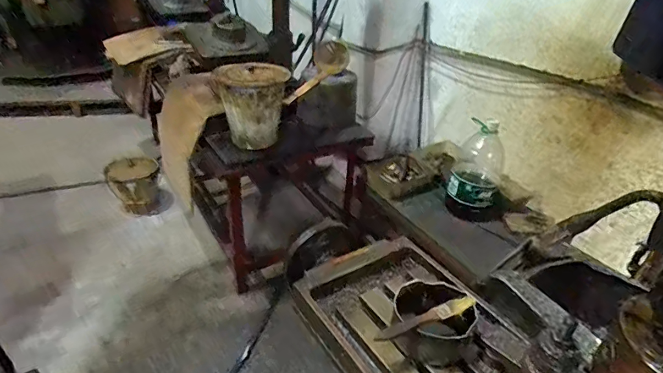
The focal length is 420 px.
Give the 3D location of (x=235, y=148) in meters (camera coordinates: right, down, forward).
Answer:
(-0.341, -0.134, 1.487)

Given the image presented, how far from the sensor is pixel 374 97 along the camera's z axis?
227.3cm

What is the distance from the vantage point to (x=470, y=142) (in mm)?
1546

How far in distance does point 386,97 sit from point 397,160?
1.895 feet

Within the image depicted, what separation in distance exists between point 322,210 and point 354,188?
57.8cm

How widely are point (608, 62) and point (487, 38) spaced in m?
0.58

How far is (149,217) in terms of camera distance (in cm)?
211.1

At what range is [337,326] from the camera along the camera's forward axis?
24.34 inches

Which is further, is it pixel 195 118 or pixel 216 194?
pixel 216 194

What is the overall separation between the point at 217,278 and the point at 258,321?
0.852 ft

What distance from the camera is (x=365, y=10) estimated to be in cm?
217.3

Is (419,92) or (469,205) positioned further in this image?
(419,92)

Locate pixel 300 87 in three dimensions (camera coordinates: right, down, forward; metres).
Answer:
(-0.113, -0.365, 1.547)

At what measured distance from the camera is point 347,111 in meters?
1.80

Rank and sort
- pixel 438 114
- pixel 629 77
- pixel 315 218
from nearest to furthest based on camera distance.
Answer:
pixel 629 77
pixel 438 114
pixel 315 218

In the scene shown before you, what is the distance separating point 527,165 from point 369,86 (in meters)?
0.91

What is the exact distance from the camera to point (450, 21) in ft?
6.61

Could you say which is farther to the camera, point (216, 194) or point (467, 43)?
point (216, 194)

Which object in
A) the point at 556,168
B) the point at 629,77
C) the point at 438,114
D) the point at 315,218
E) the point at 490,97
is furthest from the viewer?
the point at 315,218

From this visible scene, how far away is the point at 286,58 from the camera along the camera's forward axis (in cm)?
187.8

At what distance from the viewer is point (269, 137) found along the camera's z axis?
1519mm

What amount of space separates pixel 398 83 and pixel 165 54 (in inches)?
47.70

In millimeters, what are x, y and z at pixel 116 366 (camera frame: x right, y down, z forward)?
(-737, 615, 1432)
